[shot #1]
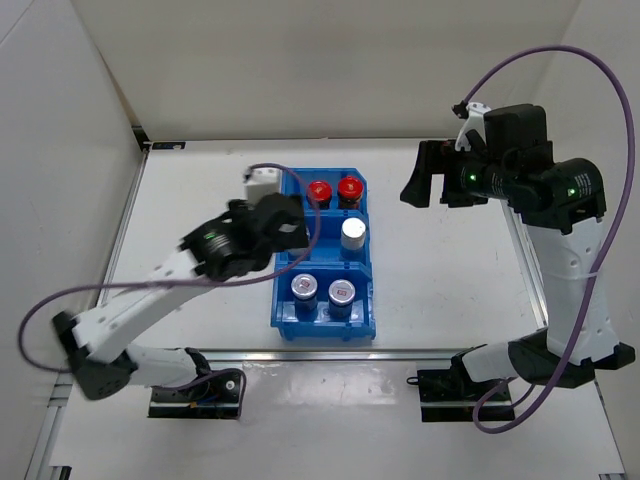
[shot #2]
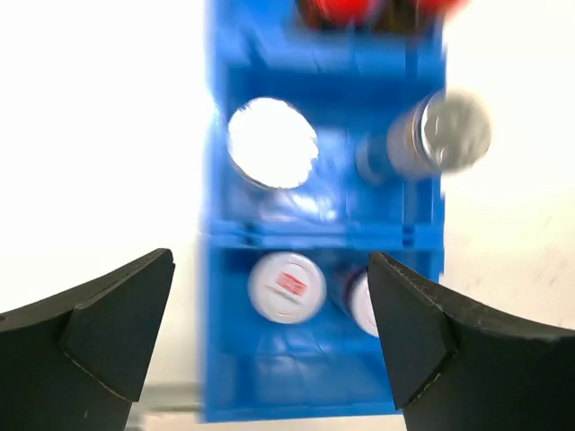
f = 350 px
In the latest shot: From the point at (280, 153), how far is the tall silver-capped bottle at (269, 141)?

About 1.3 cm

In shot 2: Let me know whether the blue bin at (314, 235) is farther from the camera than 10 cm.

Yes

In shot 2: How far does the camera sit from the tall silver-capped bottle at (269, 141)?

About 26.2 cm

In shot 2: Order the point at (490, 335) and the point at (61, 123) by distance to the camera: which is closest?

The point at (490, 335)

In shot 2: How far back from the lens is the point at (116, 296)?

About 10.2 cm

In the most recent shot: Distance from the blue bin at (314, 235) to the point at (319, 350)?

About 17.2 cm

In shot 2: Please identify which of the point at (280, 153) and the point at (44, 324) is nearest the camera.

The point at (44, 324)

